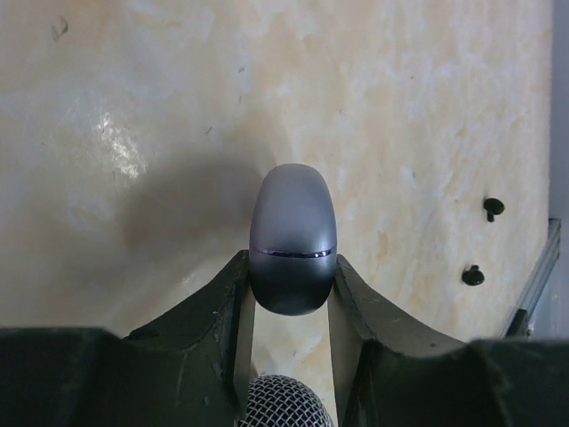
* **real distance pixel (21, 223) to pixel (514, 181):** 18.7 inches
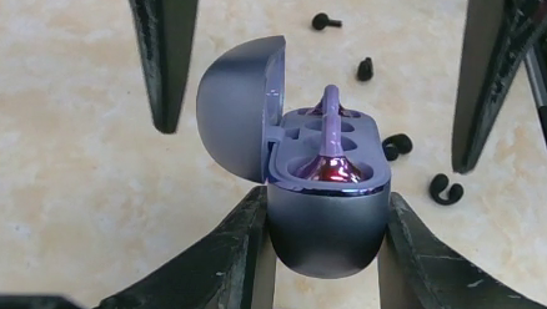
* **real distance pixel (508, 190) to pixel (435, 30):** 7.6 inches
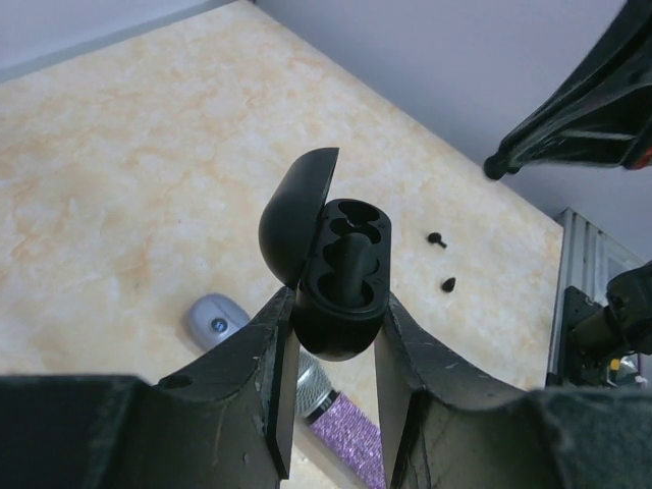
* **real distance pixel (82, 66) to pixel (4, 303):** 12.6 inches
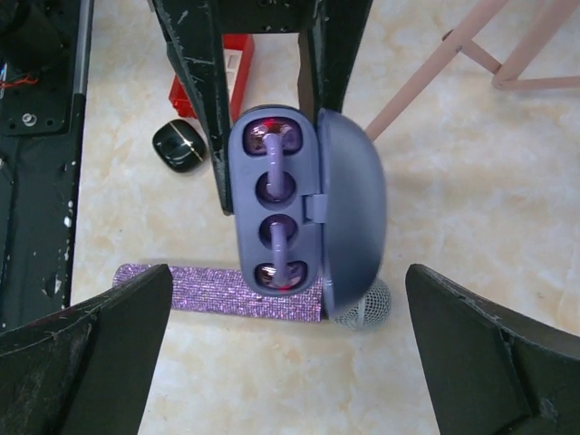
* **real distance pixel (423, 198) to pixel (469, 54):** 5.2 inches
